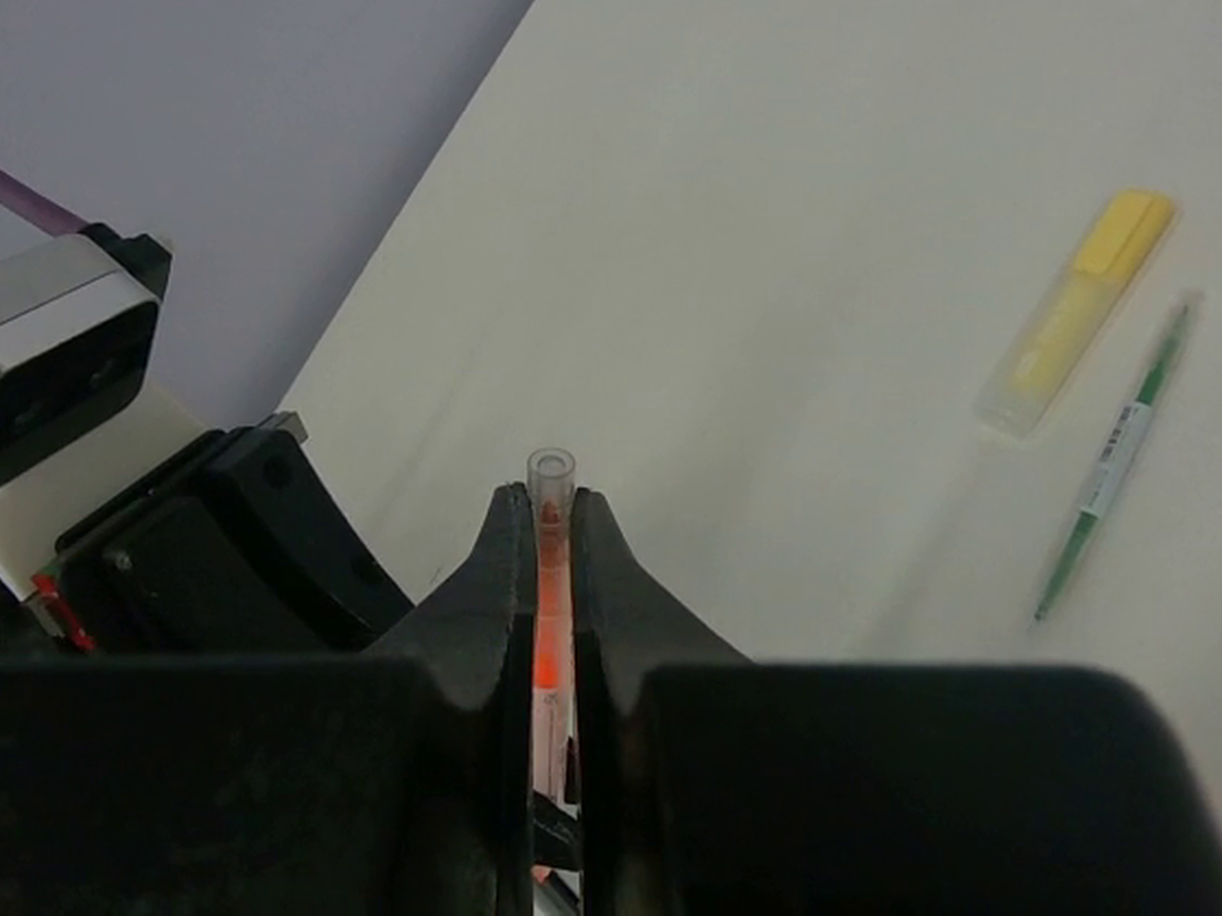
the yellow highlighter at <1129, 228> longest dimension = 11 centimetres
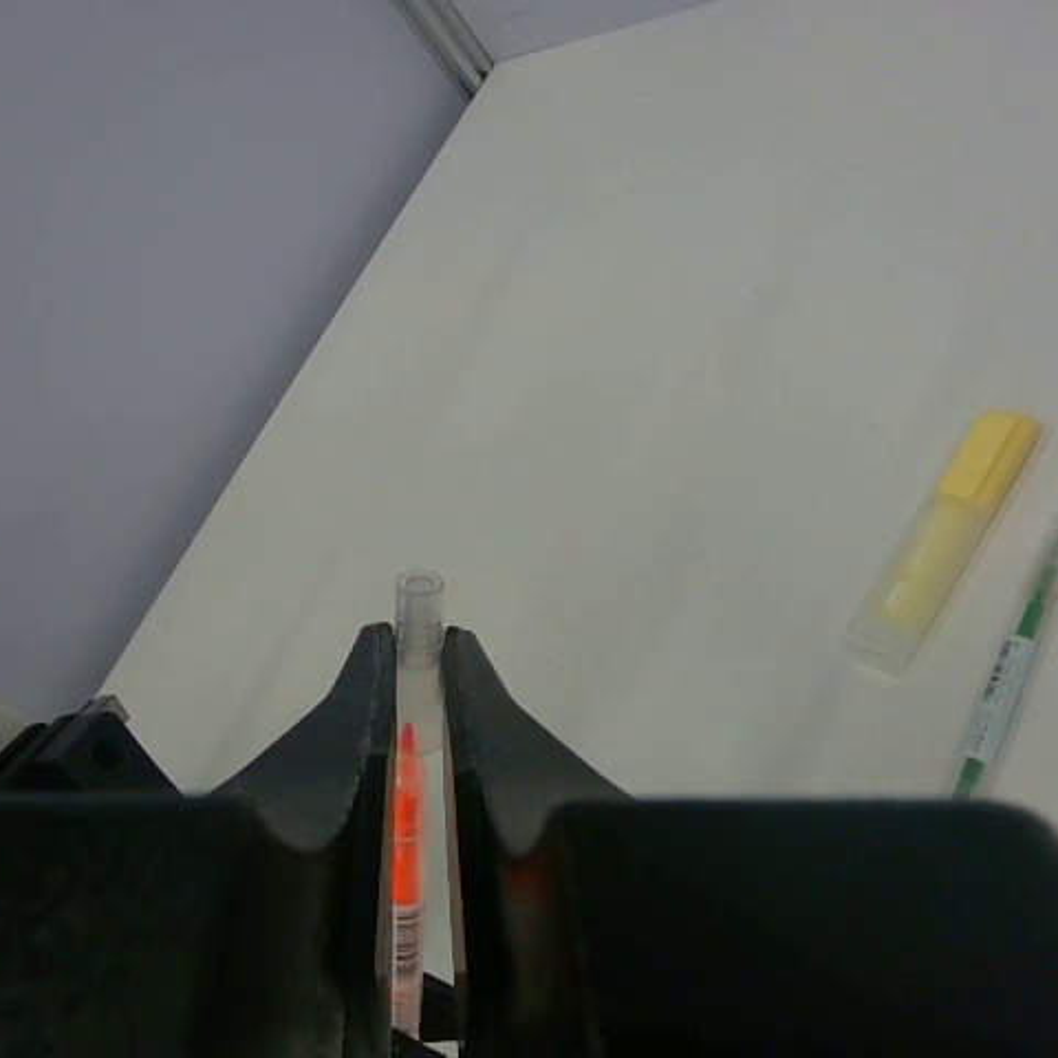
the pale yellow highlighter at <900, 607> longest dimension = 11 centimetres
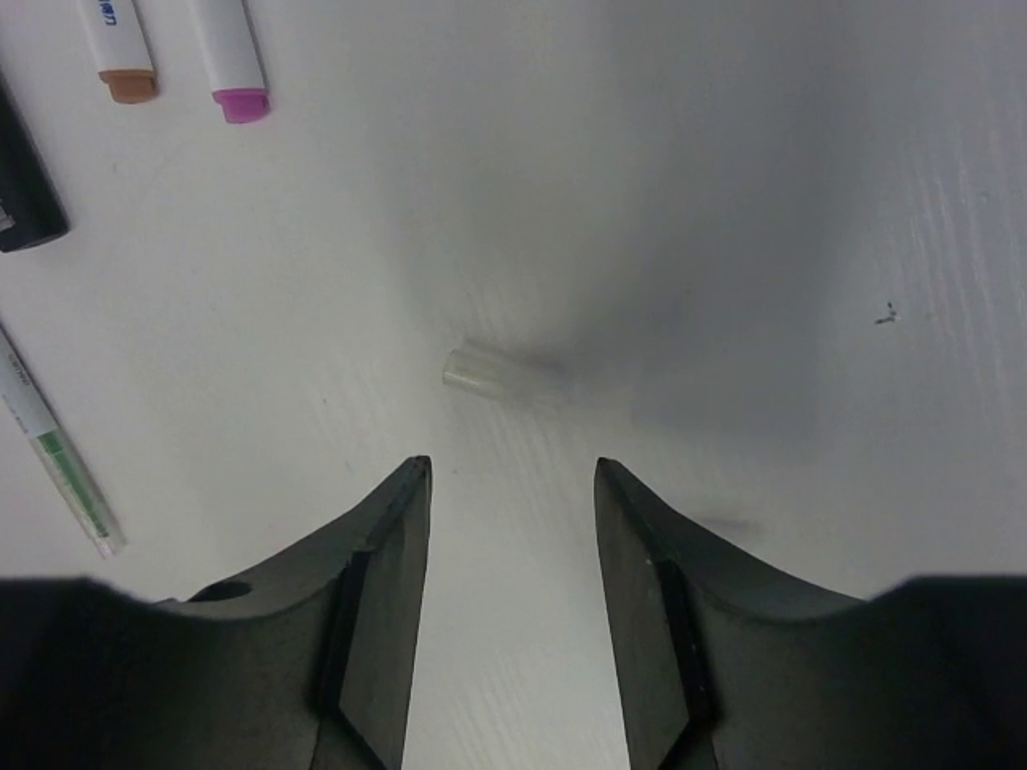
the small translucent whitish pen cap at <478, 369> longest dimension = 4 centimetres
